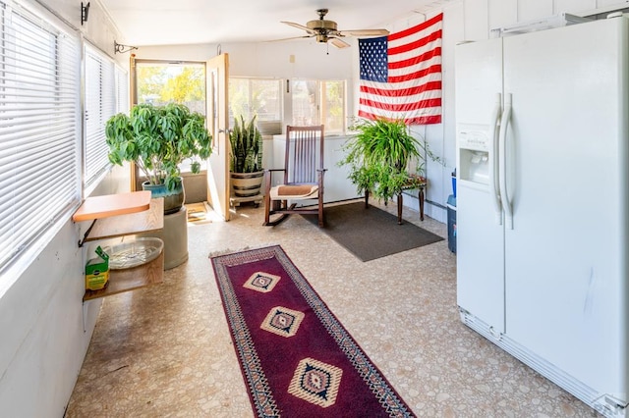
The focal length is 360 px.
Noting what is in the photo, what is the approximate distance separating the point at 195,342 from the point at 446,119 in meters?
3.59

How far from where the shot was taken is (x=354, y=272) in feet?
10.1

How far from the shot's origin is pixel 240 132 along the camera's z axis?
4984mm

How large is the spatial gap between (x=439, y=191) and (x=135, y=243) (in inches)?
135

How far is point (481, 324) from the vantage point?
84.4 inches

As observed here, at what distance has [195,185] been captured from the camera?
18.0 ft

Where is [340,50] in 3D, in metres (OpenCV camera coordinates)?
(0.42, -2.57, 5.88)

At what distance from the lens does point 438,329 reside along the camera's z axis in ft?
7.35

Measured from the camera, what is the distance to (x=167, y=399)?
1.71m

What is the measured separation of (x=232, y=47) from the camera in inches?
205

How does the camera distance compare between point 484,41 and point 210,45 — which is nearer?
point 484,41

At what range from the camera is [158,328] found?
7.54ft

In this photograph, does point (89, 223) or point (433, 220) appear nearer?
point (89, 223)

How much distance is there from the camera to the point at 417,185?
171 inches

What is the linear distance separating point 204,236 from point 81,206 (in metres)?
1.98

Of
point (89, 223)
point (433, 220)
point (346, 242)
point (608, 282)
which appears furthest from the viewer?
point (433, 220)

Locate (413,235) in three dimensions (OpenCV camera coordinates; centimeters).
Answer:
(107, 29, 394)

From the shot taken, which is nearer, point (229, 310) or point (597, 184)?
point (597, 184)

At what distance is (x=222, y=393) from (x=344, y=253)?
196 centimetres

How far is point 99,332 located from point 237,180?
3.03 metres

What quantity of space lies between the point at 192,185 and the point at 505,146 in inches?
181

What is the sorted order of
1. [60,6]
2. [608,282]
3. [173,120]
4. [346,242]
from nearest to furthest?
[608,282], [60,6], [173,120], [346,242]

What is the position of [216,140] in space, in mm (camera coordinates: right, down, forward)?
(-1295, -905, 4812)
